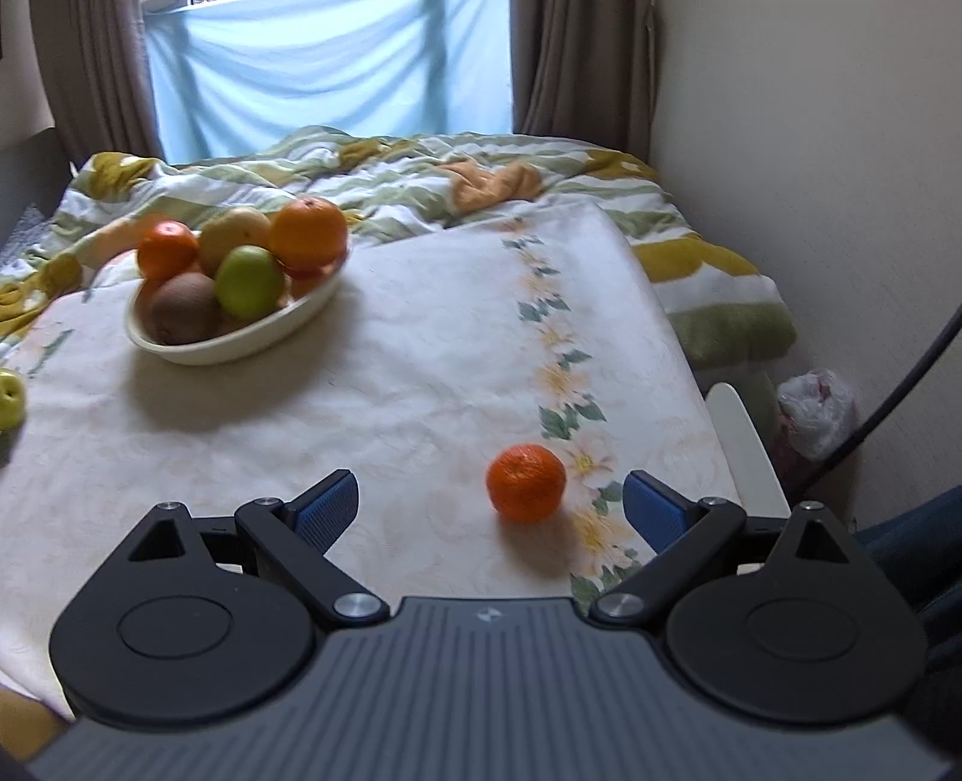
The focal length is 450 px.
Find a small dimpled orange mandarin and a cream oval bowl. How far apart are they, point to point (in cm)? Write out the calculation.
Small dimpled orange mandarin: pixel (526, 489), depth: about 18.5 cm
Cream oval bowl: pixel (240, 345), depth: about 25.1 cm
Offset in the image plane: about 18.3 cm
Depth offset = 25.1 - 18.5 = 6.6 cm
Straight-line distance = sqrt(offset in the image plane^2 + depth offset^2) = sqrt(18.3^2 + 6.6^2) = 19.5 cm
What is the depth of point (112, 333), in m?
0.301
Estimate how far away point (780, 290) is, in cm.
72.4
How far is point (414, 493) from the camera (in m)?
0.211
